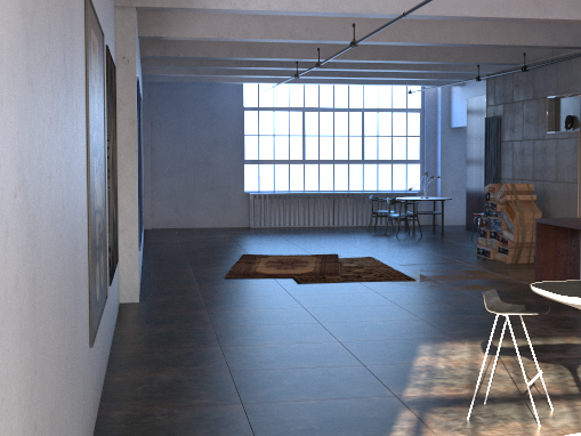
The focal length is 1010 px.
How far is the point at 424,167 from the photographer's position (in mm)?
26004

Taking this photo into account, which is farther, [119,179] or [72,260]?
[119,179]

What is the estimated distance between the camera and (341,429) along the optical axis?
636 cm

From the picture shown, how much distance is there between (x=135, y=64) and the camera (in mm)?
11997

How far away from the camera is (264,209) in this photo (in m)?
25.2

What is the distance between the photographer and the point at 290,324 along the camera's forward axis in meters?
10.4

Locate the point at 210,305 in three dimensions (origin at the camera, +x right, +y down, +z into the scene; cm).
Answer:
(-92, 102, 1187)

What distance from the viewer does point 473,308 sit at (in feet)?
37.3

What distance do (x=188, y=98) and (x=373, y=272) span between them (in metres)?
11.3

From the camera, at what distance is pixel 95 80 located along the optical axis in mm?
6952

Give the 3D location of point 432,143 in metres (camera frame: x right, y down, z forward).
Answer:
(3.65, -1.93, 25.89)

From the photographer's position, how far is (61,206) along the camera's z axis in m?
4.25

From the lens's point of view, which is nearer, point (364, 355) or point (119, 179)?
point (364, 355)

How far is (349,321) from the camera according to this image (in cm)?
1060

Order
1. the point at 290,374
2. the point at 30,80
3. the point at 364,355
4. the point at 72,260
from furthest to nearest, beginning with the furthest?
the point at 364,355
the point at 290,374
the point at 72,260
the point at 30,80

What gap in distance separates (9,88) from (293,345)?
676 cm

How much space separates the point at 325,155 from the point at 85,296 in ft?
66.1

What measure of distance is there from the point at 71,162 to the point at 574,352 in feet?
18.0

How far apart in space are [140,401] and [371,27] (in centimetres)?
927

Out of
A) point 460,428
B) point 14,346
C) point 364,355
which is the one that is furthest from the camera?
point 364,355

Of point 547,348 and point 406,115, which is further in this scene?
point 406,115

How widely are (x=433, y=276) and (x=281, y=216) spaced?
11.0 meters

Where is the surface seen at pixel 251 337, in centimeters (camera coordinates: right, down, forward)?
(-37, 114, 972)
